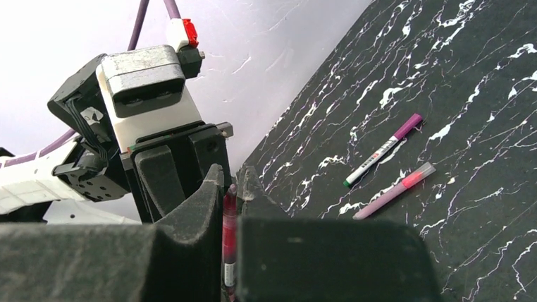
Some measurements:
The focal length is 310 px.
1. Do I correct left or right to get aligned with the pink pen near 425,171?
right
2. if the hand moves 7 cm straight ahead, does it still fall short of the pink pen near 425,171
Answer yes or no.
yes
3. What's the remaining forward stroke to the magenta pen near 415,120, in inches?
7.6
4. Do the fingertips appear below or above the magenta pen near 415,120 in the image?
below
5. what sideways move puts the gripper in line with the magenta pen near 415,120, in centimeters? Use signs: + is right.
+23.3
